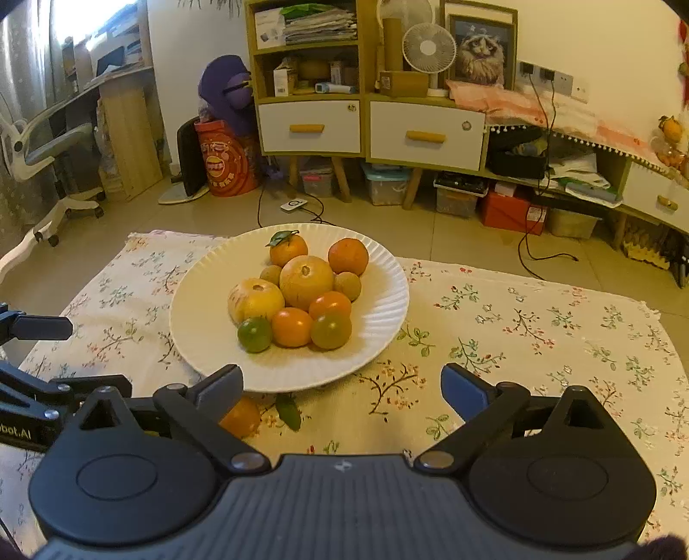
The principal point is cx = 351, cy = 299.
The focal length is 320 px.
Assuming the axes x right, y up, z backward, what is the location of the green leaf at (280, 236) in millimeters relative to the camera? (-59, 55, -304)
